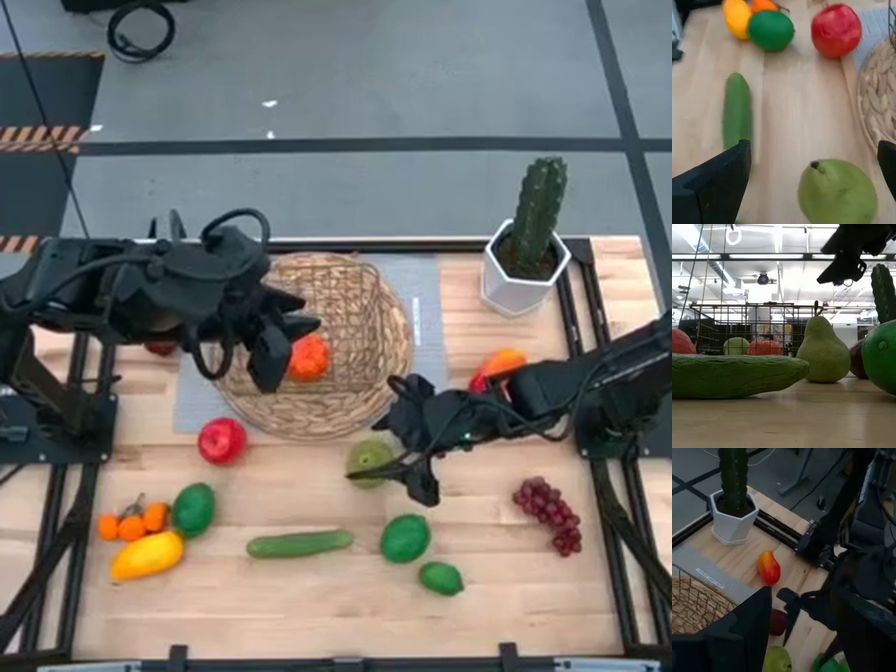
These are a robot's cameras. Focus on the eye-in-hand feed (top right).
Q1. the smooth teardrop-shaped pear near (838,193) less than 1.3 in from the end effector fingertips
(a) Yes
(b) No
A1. (b)

